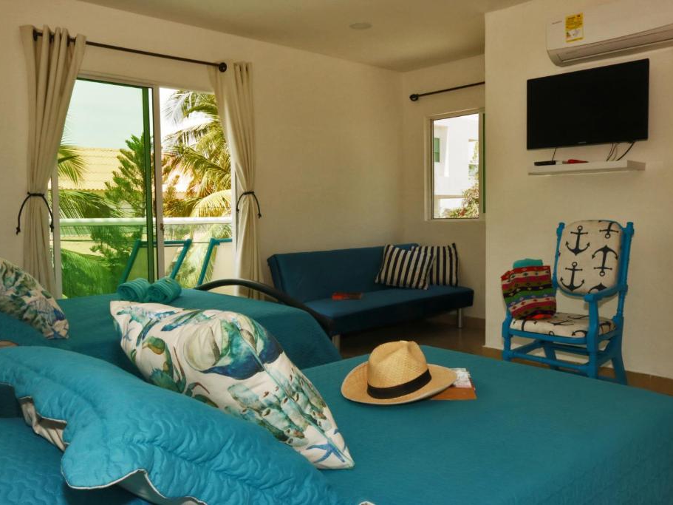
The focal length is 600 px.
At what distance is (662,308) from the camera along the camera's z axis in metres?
3.54

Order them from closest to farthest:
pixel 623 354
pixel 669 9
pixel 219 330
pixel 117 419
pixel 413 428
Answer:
pixel 117 419 < pixel 219 330 < pixel 413 428 < pixel 669 9 < pixel 623 354

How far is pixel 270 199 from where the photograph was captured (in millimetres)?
5037

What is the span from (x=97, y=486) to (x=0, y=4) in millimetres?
3809

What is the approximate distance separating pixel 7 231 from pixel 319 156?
2605mm

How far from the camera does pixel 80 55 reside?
386 cm

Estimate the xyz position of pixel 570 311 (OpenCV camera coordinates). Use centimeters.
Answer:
(156, 39, 395)

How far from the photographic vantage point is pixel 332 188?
5.51 metres

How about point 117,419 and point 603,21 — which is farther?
point 603,21

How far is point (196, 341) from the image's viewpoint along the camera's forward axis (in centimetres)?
116

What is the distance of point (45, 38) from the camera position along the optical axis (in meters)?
3.72

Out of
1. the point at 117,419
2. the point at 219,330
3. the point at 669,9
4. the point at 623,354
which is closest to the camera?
the point at 117,419

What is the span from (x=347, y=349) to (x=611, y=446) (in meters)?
3.59

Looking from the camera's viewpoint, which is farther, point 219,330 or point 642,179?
point 642,179

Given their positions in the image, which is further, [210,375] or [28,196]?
[28,196]

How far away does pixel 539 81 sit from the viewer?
393cm

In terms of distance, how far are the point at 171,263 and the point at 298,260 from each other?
1.51 meters

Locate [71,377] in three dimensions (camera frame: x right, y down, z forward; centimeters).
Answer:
(-45, 21, 102)

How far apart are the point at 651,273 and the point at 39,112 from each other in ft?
12.7

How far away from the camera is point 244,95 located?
472cm

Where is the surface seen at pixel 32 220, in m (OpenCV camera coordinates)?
(-1.89, -0.20, 3.76)

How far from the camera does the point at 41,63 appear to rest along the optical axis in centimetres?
374

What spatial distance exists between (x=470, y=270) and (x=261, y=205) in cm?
207
